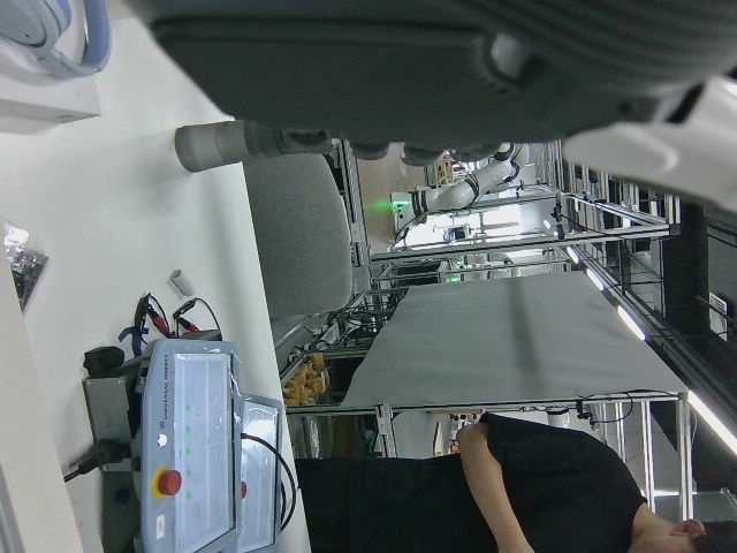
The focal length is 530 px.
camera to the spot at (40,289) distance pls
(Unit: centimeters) ~62.2 centimeters
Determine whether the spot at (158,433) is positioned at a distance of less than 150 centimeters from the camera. yes
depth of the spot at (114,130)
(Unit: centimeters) ~76.5 centimeters
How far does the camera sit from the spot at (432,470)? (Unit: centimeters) ~136.9 centimeters
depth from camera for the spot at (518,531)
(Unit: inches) ~45.2 inches
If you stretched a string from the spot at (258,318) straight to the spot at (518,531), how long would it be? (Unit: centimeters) ~72.4 centimeters
